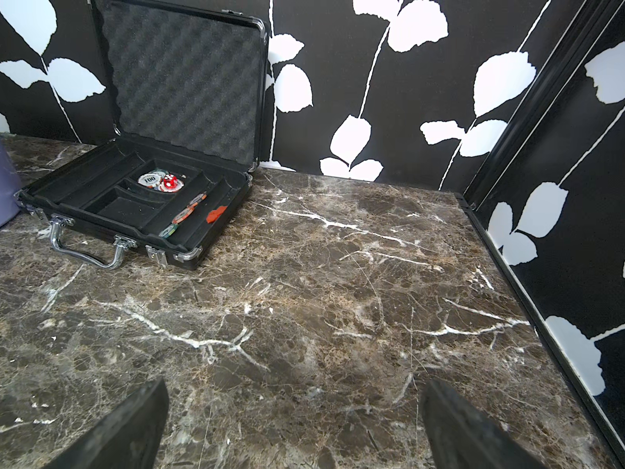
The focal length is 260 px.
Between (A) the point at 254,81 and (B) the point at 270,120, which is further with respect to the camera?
(B) the point at 270,120

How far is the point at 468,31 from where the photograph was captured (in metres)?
0.460

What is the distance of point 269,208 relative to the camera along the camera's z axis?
18.80 inches

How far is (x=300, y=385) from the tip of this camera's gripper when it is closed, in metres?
0.210

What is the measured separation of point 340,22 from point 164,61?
29.9 cm

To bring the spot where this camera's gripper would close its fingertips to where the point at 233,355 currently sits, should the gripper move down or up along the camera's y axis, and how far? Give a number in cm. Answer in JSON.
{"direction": "down", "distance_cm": 7.5}

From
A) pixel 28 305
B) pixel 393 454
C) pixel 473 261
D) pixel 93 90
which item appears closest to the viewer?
pixel 393 454

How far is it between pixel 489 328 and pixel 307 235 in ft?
0.935

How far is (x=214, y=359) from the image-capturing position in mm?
282

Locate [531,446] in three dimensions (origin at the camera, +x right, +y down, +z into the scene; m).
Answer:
(0.222, 0.202, 0.281)

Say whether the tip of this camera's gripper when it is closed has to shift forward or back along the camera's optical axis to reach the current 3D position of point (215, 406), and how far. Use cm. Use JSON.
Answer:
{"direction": "forward", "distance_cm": 15.8}

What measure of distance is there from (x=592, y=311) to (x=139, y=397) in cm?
55.4

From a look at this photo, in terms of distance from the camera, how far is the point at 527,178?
537 millimetres

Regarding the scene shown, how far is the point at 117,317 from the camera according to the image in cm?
29.3

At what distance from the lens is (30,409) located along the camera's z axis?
221 millimetres

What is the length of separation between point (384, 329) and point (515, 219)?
0.390m

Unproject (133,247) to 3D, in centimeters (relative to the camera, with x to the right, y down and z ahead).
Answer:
(-24.9, 1.7, 34.3)

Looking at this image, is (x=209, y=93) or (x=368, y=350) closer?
(x=368, y=350)

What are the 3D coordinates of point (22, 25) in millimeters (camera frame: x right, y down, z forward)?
(-513, -344, 431)

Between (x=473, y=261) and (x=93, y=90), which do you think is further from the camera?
(x=93, y=90)

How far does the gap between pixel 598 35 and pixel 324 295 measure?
0.555 m

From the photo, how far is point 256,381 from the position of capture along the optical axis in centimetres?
27.3

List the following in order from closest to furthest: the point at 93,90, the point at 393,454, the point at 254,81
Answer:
1. the point at 393,454
2. the point at 254,81
3. the point at 93,90

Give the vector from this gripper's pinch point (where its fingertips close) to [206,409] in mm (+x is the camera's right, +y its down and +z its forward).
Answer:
(-99, 108, 155)

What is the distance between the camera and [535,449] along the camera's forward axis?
280mm

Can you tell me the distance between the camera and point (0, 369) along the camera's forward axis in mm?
236

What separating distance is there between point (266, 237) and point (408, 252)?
9.36 inches
